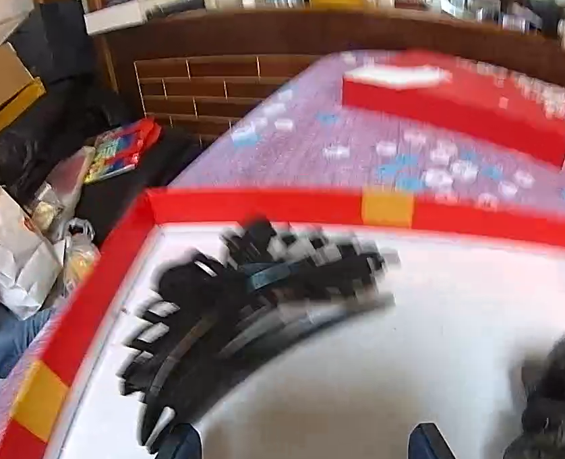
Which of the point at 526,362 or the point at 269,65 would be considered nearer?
the point at 526,362

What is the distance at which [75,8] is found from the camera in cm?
99.0

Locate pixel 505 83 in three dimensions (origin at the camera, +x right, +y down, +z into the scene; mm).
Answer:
(265, -196, 440)

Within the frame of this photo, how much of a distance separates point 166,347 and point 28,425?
63 mm

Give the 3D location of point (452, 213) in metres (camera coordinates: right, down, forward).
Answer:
(0.084, -0.010, 0.195)

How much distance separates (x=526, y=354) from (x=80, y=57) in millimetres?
1237

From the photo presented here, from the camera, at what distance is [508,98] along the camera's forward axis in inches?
15.17

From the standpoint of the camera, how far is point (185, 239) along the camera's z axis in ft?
0.71

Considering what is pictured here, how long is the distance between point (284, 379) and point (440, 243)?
107mm

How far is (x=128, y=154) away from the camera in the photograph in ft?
2.98

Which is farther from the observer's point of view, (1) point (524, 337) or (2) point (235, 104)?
(2) point (235, 104)

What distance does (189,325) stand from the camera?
4.97 inches

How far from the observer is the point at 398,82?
40.2 centimetres

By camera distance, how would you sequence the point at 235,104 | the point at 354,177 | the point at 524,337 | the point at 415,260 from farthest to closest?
the point at 235,104 → the point at 354,177 → the point at 415,260 → the point at 524,337

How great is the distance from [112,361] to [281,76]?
80.8 centimetres

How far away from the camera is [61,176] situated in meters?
0.85

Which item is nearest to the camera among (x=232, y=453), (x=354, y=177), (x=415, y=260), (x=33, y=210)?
(x=232, y=453)

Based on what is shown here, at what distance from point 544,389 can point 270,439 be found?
9.5cm

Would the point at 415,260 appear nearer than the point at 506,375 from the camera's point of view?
No

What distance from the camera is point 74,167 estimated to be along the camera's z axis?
2.895ft

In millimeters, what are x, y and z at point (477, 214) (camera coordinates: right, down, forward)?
(97, -11, 193)

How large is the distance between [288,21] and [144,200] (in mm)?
711

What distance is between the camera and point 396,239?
20.2 cm
